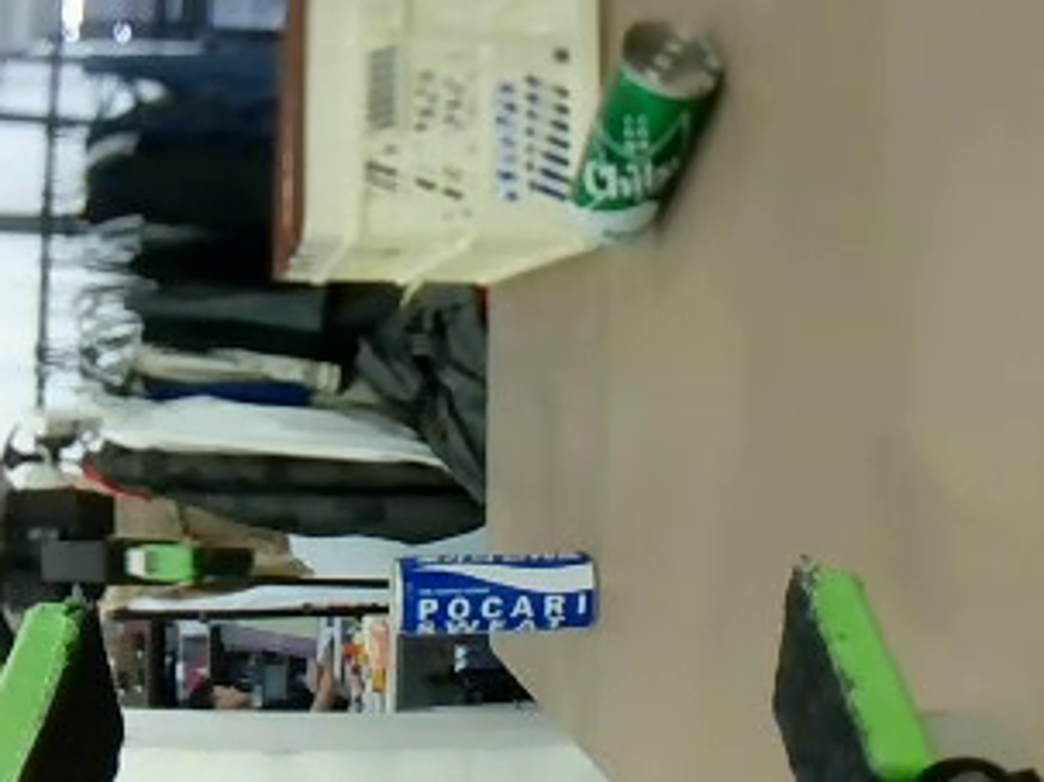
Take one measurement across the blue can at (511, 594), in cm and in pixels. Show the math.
Physical size ≈ 13.2 cm
Opposite edges: (394, 594), (594, 594)
Size in pixels = 594 - 394 = 200 px
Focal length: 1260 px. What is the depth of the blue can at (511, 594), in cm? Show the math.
Distance from the camera = focal length · physical size / size in pixels = 1260 · 13.2 / 200 = 83.2 cm
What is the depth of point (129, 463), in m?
2.02
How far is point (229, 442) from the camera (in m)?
2.02
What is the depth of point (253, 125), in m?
2.01
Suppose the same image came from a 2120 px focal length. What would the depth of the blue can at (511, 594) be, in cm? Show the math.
Distance from the camera = focal length · physical size / size in pixels = 2120 · 13.2 / 200 = 139.9 cm
